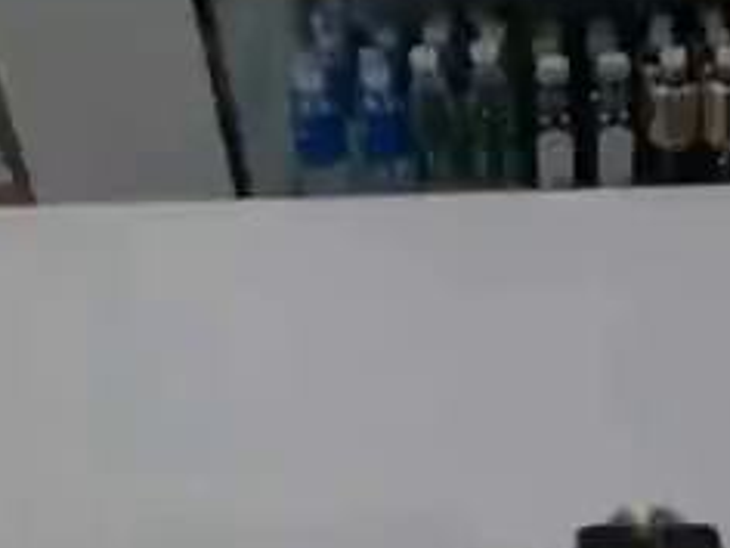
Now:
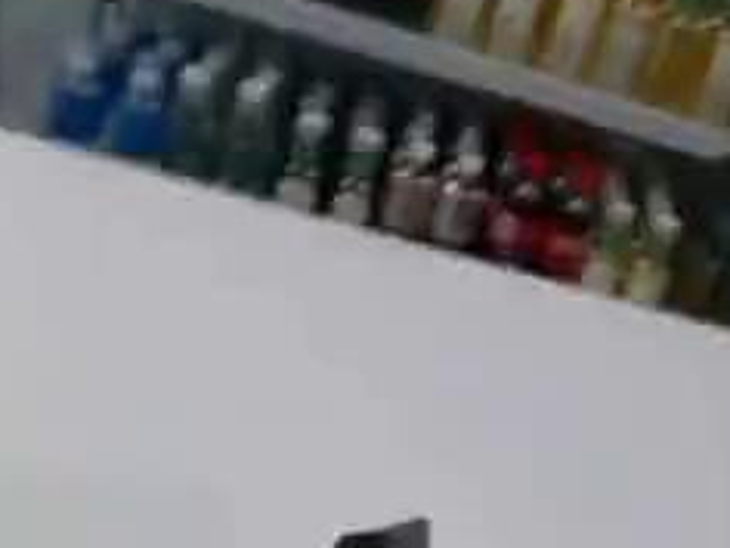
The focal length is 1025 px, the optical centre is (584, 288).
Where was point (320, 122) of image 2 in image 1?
[559, 62]
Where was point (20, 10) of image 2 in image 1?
[241, 49]
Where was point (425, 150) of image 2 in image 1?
[676, 56]
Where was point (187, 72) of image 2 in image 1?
[413, 57]
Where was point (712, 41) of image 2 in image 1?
out of view
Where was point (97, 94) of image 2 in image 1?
[331, 110]
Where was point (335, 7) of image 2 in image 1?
out of view
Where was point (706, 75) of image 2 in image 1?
out of view
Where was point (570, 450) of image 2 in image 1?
out of view
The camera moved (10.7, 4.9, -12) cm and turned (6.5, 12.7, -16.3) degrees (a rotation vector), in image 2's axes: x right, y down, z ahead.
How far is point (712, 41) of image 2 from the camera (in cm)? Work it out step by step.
Same point in image 1: out of view, so can't triangulate
Depth: about 136.0 cm
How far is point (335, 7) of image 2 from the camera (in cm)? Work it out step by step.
Same point in image 1: out of view, so can't triangulate
Depth: about 125.1 cm
